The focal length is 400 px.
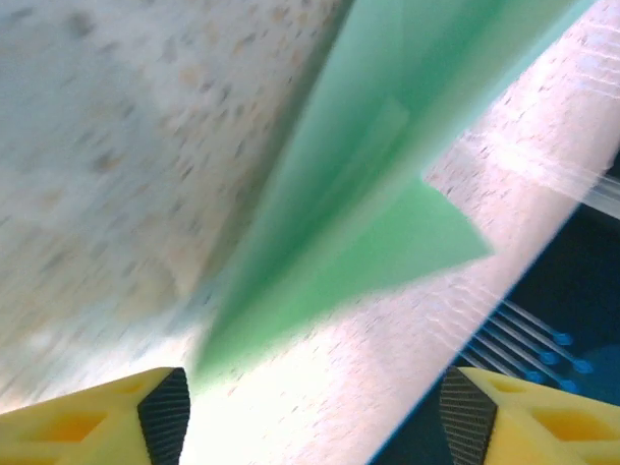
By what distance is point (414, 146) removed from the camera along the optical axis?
15.8 cm

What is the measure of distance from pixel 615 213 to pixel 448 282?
0.538 meters

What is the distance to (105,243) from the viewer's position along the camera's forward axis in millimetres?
87

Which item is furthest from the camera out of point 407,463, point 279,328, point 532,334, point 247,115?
point 532,334

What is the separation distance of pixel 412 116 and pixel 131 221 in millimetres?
105

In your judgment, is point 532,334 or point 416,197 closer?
point 416,197

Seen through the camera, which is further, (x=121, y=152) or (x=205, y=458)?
(x=205, y=458)

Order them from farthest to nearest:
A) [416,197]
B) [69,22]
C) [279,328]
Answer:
[416,197], [279,328], [69,22]

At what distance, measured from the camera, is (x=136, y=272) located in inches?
3.80

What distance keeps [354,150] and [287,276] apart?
5.0 centimetres

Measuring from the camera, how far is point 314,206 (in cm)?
13.3

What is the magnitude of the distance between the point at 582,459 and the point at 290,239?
96 millimetres

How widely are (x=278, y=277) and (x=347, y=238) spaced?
0.116ft

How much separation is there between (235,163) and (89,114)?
36mm

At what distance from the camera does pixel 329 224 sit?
0.145 m

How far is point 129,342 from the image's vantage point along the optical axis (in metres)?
0.107

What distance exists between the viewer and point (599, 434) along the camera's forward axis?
0.218 feet

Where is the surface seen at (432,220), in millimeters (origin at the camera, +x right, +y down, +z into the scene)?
(65, -6, 214)

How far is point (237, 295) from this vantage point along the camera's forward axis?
129 mm

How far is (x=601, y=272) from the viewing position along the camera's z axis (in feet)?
2.052

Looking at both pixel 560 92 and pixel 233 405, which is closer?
pixel 233 405

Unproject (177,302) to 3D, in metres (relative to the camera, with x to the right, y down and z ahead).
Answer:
(-0.037, 0.020, 0.112)

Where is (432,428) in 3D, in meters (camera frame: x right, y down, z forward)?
(0.179, 0.288, 0.576)
